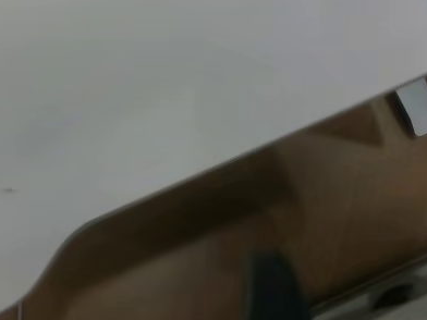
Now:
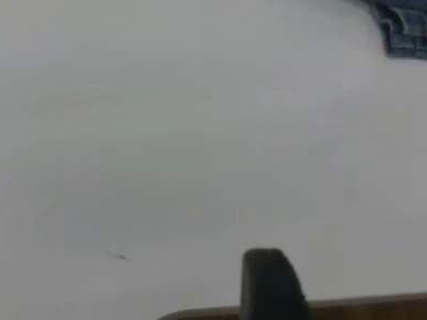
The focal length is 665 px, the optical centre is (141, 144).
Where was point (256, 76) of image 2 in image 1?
out of view
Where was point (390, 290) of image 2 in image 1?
[255, 145]
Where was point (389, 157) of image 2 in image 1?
[224, 5]
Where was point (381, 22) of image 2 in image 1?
out of view
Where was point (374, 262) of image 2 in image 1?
[234, 123]
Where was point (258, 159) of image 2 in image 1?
[94, 48]
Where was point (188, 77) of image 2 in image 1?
out of view
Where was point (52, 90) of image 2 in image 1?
out of view
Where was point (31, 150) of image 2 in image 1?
out of view
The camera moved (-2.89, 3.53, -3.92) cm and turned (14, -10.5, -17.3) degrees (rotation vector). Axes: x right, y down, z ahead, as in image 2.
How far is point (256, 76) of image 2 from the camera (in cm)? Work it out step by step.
In image 1: out of view, so can't triangulate
Estimated depth ≈ 48.4 cm
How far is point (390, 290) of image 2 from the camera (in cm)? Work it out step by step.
In image 1: (255, 145)
Lens distortion: small
With the camera's turn undone = (255, 145) rotated by (-14, 10.5, 17.3) degrees = (360, 370)
Shift in y = 370 − 290 = 80 px
Pixels from centre = 370 − 144 = 226 px
Depth = (focal length × move down − pixels from centre × move ahead) / shift = (665 × 3.53 − 226 × (-3.92)) / 80 = (2347.45 − (-885.92)) / 80 = 3233.37 / 80 = 40.4 cm
